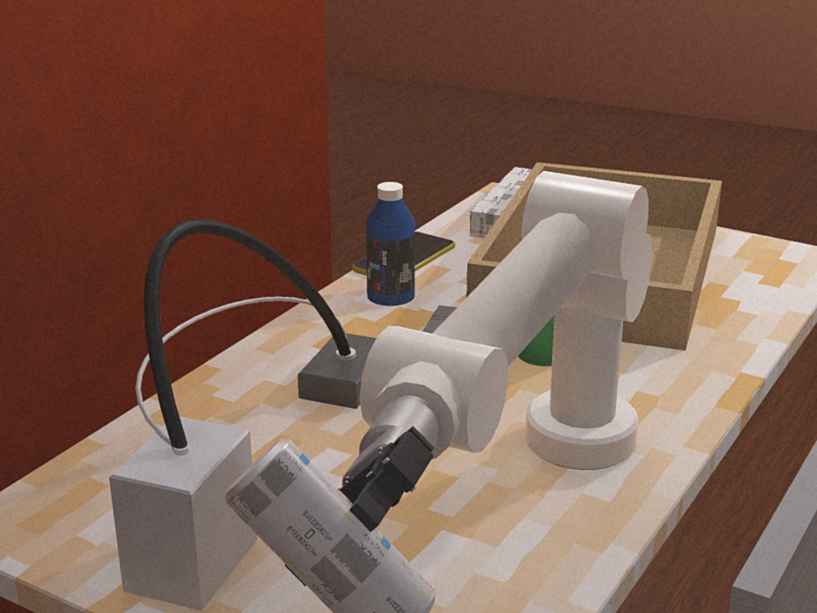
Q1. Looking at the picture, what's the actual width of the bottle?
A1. Roughly 2.3in

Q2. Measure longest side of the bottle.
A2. Roughly 5.9in

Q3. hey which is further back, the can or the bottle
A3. The bottle

